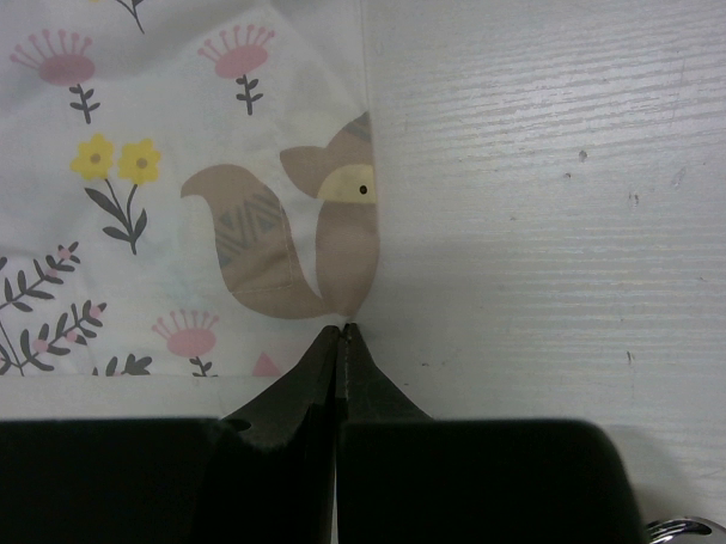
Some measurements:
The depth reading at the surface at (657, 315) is 12.9 cm.
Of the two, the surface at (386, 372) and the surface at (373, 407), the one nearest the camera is the surface at (373, 407).
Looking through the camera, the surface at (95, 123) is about 16.0 cm away.
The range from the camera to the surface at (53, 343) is 17.6 cm.
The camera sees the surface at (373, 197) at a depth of 14.2 cm.
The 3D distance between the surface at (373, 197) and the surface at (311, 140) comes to 2.6 cm.
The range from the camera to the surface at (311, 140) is 14.4 cm.
